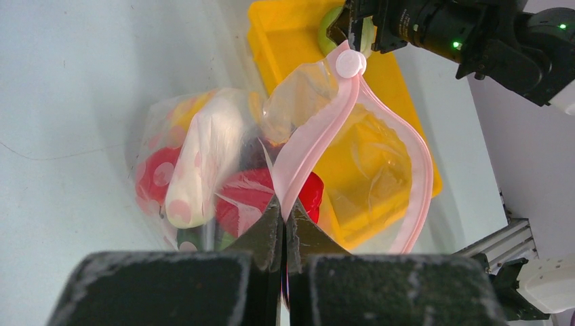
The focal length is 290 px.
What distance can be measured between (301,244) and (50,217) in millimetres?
352

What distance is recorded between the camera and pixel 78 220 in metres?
0.325

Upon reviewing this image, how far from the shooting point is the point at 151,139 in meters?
0.345

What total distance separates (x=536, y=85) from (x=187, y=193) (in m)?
0.336

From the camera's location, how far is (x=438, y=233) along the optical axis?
58.1 centimetres

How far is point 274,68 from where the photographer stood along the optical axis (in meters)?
0.402

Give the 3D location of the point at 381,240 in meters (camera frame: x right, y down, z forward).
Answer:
(0.162, 0.135, 0.515)

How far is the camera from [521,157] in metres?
0.711

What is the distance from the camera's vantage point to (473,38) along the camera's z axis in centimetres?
29.5

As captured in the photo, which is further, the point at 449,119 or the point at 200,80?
the point at 449,119

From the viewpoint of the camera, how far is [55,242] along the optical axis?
0.313 meters

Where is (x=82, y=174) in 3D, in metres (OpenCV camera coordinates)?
(-0.240, 0.012, 0.334)

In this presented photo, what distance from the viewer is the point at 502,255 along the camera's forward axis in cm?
65.9

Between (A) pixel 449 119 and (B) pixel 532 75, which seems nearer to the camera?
(B) pixel 532 75

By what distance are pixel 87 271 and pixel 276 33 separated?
1.654 ft

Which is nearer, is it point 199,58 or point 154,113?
point 154,113

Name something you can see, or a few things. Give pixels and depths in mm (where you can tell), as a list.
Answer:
- bench (68, 102): 340 mm
- white radish (204, 164): 257 mm
- pink zipper (319, 136): 135 mm
- white slider (350, 62)
- zip-top bag (383, 164): 541 mm

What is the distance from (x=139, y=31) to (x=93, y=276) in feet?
1.449
